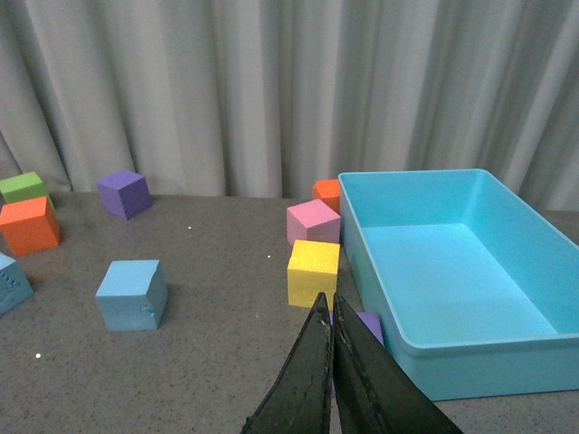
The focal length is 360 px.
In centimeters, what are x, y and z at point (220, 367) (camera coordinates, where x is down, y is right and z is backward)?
(15.7, -7.5, -38.4)

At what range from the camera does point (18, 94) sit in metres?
0.602

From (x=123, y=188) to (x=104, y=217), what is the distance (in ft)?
0.245

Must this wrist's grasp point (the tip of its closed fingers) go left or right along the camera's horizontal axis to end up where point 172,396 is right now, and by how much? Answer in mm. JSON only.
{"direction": "left", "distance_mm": 125}

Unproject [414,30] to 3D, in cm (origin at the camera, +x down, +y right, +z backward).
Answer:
(-29.0, 18.9, -54.2)

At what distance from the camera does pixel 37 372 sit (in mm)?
381

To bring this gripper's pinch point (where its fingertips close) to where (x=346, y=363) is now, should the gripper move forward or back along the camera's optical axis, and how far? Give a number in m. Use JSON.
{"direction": "back", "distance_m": 0.027}

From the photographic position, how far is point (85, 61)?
0.560m

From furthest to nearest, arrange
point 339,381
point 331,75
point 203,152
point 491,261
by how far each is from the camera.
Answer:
point 203,152, point 331,75, point 491,261, point 339,381

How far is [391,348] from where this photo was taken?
0.331 meters

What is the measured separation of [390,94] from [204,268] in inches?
16.72

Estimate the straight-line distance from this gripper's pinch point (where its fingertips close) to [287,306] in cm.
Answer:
36.7

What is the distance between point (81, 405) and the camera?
349mm

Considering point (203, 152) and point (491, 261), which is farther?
point (203, 152)

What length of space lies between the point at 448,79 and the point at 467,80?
0.102ft

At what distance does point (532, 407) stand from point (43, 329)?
1.766ft

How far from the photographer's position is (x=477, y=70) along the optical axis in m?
0.582

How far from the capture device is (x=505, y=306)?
0.453 m

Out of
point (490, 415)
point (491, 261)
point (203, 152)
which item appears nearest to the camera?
point (490, 415)

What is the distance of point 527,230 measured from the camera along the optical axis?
46.4 cm

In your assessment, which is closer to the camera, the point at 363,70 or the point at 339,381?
the point at 339,381

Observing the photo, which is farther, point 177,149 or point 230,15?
point 177,149

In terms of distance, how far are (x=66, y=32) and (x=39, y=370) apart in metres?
0.472

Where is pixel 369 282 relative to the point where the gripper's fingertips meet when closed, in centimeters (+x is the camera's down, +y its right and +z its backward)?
(4.5, 8.0, -29.9)

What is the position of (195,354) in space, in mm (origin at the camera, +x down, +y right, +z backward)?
(148, -104, -397)

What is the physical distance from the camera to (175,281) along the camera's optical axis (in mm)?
498

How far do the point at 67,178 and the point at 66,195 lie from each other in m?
0.038
